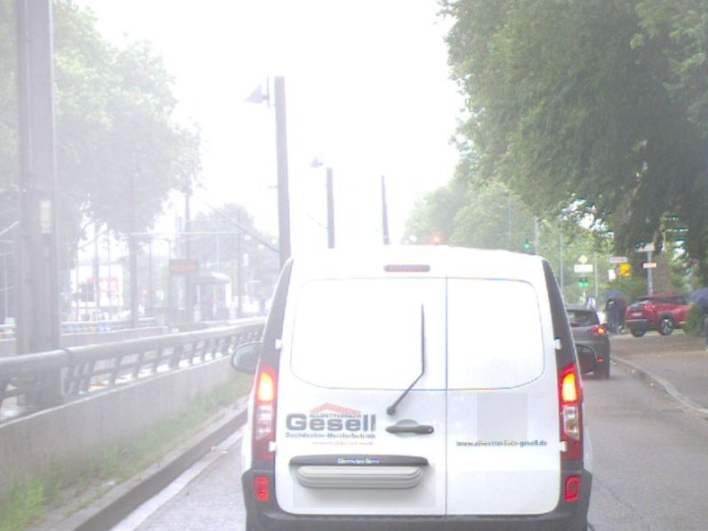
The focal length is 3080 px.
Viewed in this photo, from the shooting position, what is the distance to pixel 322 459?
1460cm

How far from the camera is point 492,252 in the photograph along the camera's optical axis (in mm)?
14732

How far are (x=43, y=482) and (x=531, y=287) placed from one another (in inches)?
198

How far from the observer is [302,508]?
14.6m

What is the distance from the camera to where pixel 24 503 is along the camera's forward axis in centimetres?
1871

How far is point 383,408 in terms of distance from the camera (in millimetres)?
14601

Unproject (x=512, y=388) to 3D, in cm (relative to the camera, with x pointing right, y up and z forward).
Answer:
(75, -58, 1460)

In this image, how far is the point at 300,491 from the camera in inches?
575

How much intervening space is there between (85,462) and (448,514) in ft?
23.3

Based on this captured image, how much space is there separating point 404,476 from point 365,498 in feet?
0.70

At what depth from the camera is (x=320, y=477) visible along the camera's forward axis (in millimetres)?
14601

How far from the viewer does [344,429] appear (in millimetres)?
14600

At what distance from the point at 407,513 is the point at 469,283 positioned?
1128 mm

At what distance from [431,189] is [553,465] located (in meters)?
1.43

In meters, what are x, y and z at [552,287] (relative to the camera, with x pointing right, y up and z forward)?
(0.95, -0.11, 14.67)

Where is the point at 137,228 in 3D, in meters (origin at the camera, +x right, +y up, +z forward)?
(-1.02, 0.17, 14.55)

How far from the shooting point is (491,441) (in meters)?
14.6

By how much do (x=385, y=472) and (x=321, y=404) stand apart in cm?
45
